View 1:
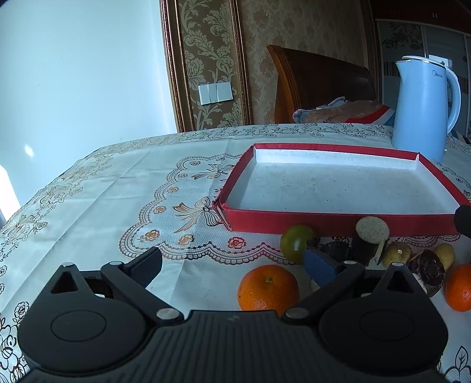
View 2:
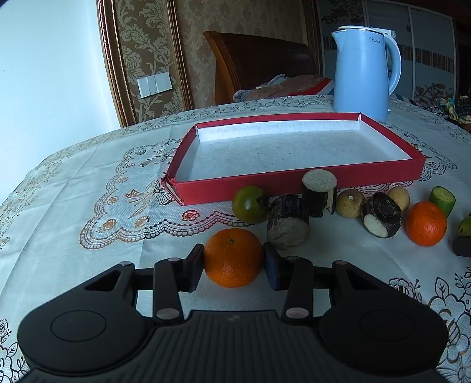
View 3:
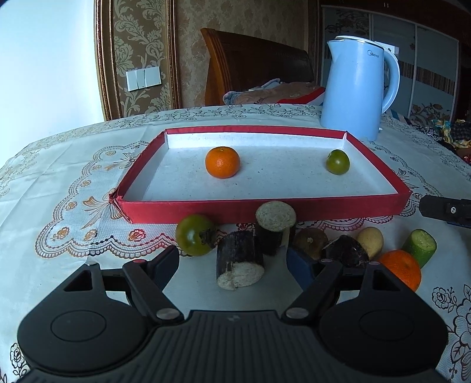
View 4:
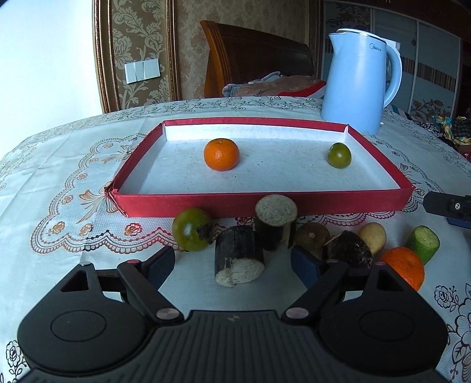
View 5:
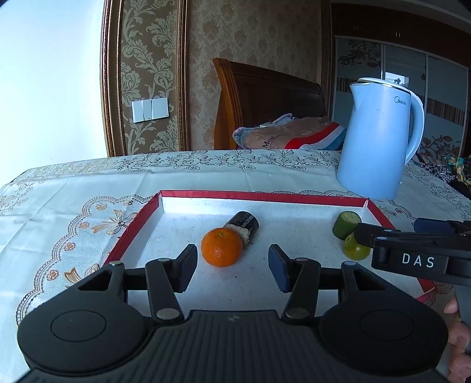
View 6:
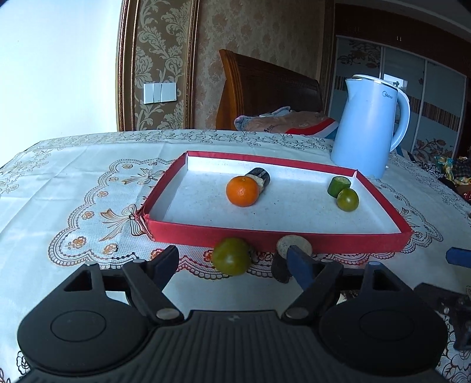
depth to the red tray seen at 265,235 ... 20 centimetres.
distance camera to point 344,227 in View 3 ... 20 centimetres.
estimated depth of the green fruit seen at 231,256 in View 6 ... 18 centimetres.
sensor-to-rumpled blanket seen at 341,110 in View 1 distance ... 117 centimetres.
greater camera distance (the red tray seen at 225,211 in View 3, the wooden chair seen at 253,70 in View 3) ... The wooden chair.
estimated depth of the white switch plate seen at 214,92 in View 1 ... 92 centimetres.
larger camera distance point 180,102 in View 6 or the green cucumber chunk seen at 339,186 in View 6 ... Point 180,102 in View 6.
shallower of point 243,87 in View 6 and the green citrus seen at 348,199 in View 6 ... The green citrus seen at 348,199 in View 6.
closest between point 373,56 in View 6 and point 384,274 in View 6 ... Point 384,274 in View 6.
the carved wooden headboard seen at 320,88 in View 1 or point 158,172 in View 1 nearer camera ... Point 158,172 in View 1.
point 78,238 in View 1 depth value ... 24 centimetres.
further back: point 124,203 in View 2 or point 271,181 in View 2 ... Point 124,203 in View 2.
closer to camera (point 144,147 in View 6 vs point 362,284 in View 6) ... Point 362,284 in View 6.
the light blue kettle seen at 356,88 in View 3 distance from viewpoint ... 37 centimetres.
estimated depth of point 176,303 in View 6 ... 16 centimetres.
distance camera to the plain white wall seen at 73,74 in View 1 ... 59 centimetres.
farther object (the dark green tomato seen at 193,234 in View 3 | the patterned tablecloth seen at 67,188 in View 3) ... The patterned tablecloth.
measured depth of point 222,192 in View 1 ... 24 centimetres.
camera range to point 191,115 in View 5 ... 108 centimetres.
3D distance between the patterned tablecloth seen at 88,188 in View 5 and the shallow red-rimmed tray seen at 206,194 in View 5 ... 27 centimetres.
